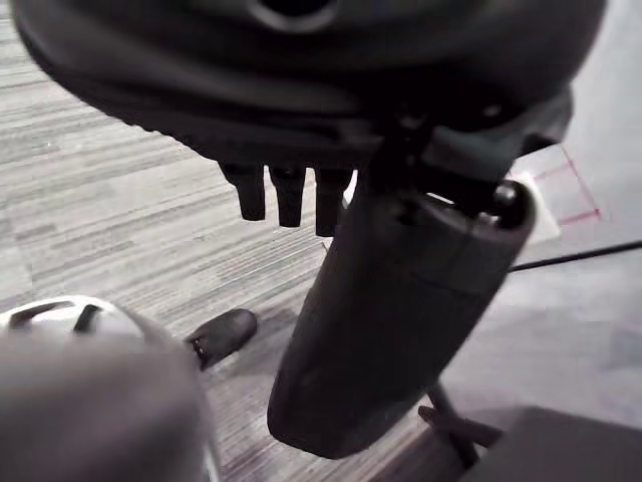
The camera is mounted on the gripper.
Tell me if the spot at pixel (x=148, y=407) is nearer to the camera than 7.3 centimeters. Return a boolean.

false

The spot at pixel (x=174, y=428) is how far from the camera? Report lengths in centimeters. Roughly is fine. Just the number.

10

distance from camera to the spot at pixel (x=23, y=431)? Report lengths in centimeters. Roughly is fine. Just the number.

8

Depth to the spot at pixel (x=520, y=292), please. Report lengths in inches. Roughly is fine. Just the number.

17

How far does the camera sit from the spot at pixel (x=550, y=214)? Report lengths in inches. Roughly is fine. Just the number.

14

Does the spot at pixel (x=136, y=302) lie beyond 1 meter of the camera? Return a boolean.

false

